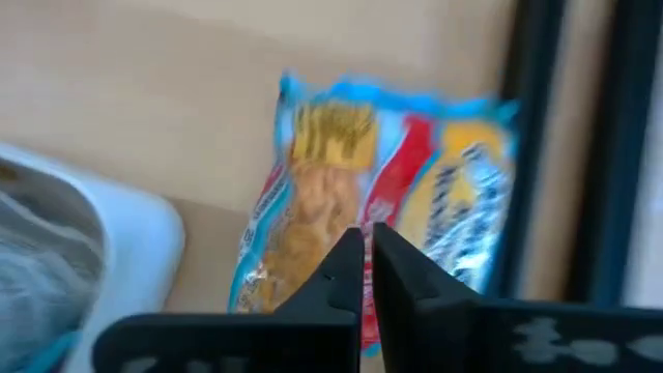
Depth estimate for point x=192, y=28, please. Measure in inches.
I'd say 6.5 in.
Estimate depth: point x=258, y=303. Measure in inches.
It's roughly 5.5 in from the lens.
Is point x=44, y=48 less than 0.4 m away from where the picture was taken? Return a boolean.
true
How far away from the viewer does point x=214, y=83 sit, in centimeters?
Depth: 16.4 cm.
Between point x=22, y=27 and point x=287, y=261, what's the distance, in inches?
Estimated: 6.8 in.
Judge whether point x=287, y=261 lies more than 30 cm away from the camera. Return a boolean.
false
